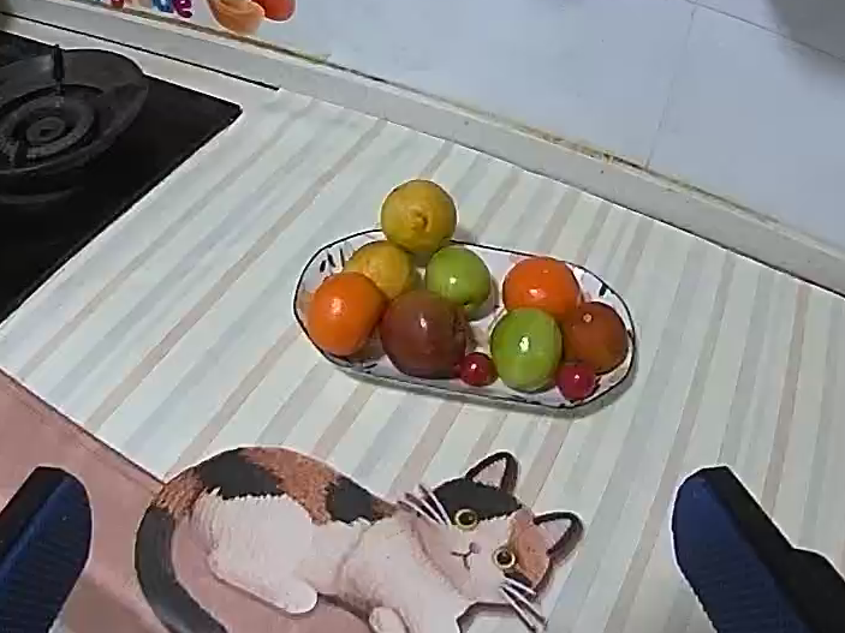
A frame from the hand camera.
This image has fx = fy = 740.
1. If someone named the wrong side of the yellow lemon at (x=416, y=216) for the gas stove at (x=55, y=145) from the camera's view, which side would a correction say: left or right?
left
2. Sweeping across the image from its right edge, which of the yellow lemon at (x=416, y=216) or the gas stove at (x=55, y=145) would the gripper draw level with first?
the yellow lemon
